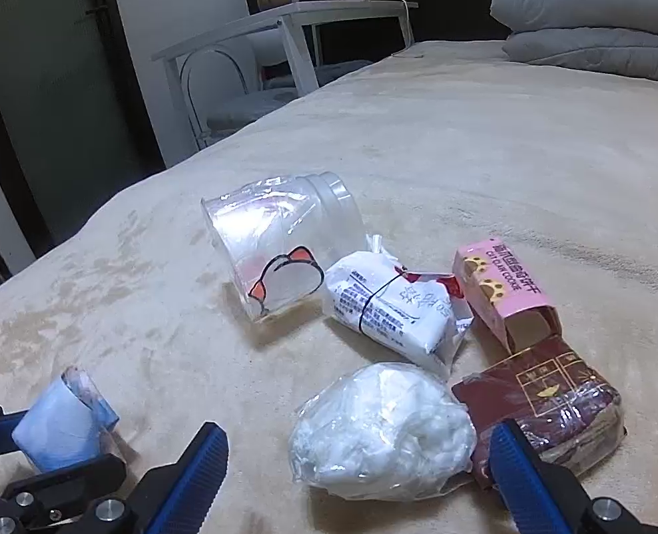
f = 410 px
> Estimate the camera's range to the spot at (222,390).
19.0 cm
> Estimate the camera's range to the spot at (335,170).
36.9 cm
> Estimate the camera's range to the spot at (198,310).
24.8 cm
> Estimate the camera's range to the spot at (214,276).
27.5 cm
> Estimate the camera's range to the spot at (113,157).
147.6 cm
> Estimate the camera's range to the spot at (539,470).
7.8 cm
